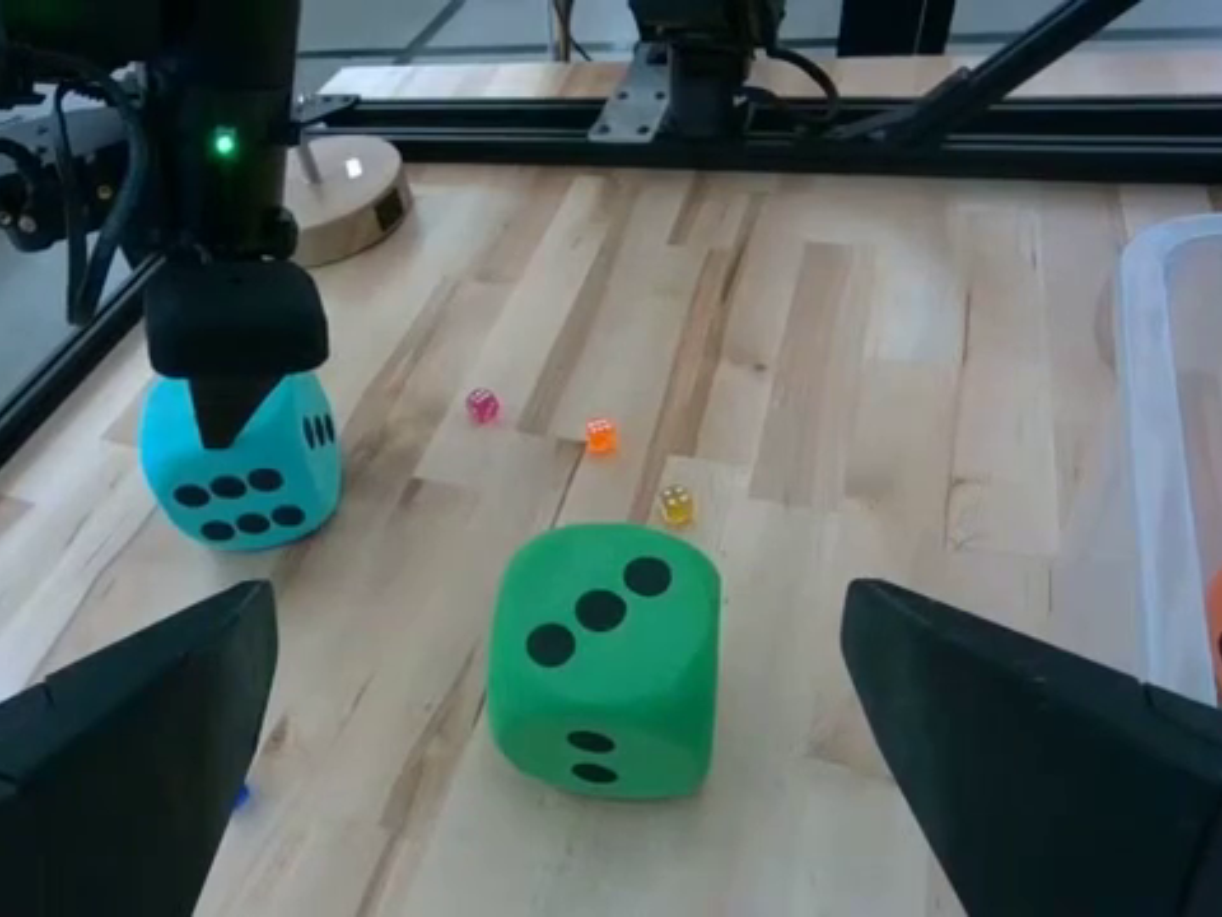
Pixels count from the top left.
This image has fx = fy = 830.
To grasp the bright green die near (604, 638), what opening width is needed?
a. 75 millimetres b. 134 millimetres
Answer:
a
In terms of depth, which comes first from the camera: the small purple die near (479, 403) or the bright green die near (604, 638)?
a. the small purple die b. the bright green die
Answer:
b
